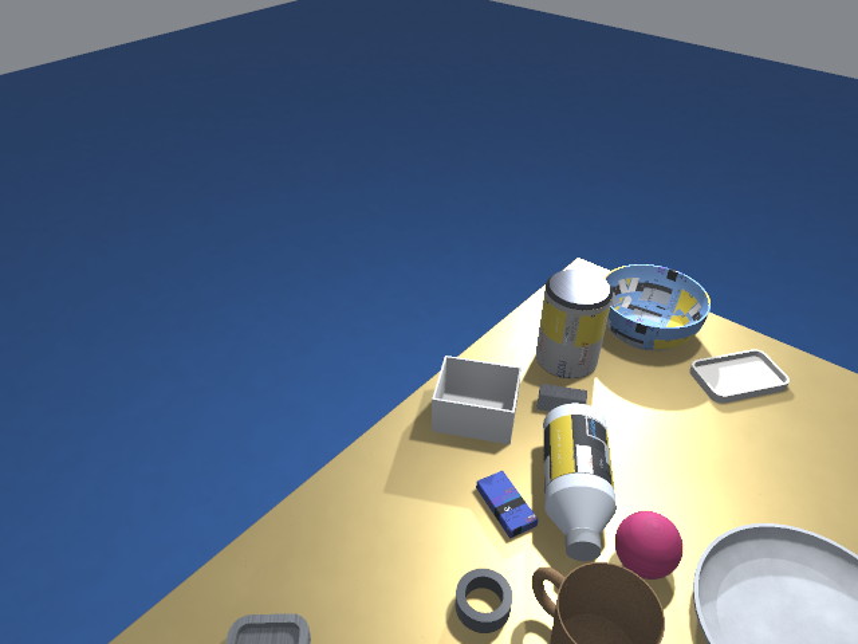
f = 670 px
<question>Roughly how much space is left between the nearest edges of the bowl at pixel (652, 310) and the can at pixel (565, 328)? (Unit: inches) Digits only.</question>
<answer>0.8</answer>
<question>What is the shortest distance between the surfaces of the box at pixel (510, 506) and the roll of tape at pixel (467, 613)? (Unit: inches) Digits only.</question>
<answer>1.8</answer>
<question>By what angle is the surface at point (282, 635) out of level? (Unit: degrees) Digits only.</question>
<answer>0</answer>
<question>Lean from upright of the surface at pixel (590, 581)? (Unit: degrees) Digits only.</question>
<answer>3</answer>
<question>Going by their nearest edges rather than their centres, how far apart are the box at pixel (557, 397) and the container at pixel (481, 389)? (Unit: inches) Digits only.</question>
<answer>0.9</answer>
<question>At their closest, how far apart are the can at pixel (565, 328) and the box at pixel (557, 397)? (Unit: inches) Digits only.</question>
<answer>1.4</answer>
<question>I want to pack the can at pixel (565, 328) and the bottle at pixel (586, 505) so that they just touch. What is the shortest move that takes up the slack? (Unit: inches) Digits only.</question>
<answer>3.9</answer>
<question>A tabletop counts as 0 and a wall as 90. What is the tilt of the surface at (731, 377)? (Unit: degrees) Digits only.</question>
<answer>0</answer>
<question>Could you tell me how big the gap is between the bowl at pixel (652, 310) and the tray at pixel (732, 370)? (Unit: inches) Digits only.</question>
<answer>0.9</answer>
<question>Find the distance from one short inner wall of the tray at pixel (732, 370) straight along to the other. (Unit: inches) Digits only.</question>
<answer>3.6</answer>
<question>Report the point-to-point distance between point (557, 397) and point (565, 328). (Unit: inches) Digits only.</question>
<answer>3.0</answer>
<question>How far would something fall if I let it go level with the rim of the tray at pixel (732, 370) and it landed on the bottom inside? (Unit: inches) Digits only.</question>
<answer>0.3</answer>
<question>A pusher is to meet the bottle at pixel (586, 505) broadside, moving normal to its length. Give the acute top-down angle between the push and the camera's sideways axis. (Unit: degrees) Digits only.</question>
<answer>6</answer>
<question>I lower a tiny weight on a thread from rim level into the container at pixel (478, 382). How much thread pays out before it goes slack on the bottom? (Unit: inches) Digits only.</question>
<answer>1.8</answer>
